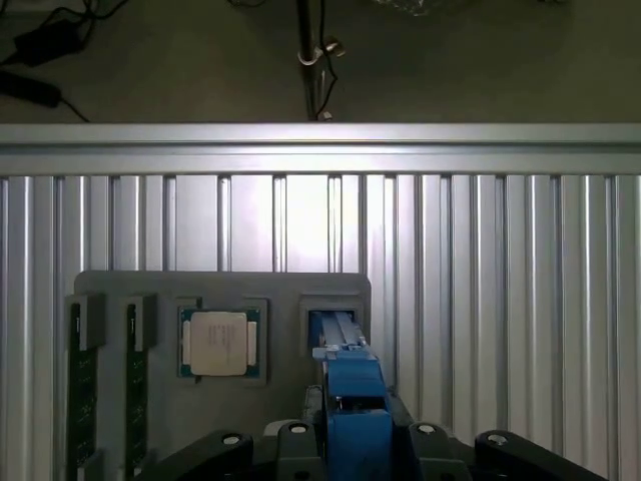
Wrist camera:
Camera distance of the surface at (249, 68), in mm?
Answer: roughly 1116 millimetres
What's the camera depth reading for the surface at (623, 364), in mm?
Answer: roughly 282 millimetres
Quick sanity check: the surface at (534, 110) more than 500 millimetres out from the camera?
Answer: yep
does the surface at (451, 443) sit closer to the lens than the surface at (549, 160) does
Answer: yep
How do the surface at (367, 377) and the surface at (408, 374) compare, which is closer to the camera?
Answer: the surface at (367, 377)
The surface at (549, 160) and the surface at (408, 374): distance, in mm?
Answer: roughly 185 millimetres
